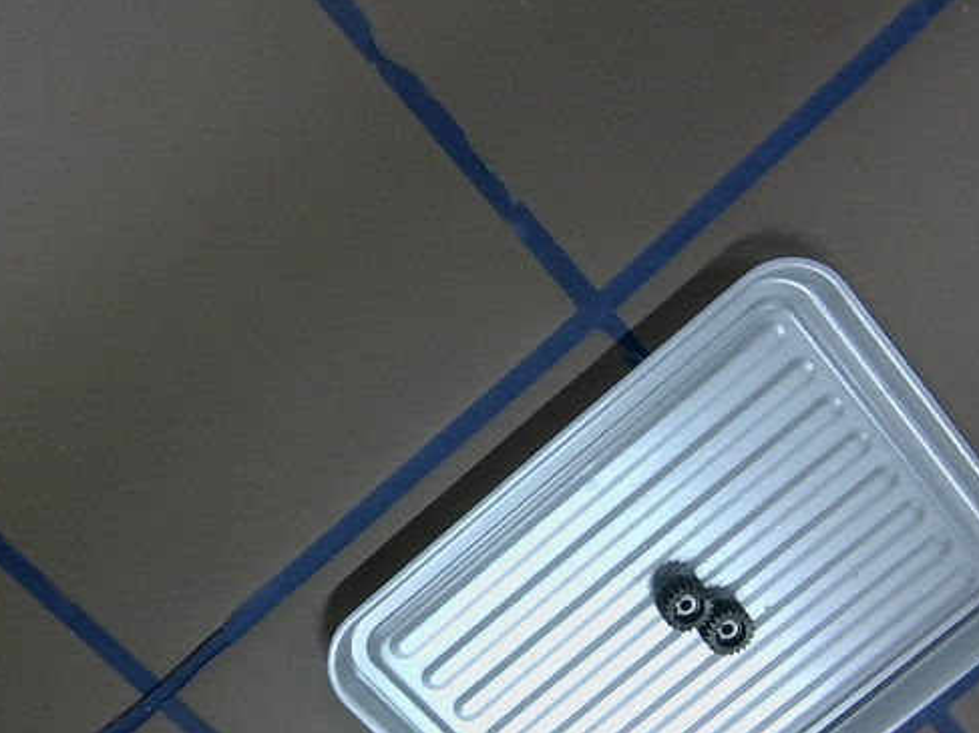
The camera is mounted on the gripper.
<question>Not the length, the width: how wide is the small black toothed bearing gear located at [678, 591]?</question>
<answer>0.020 metres</answer>
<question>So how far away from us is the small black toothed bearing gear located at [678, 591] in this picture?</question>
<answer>It's 0.383 metres away.</answer>
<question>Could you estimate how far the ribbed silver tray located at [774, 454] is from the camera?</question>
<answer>0.383 metres or so.</answer>
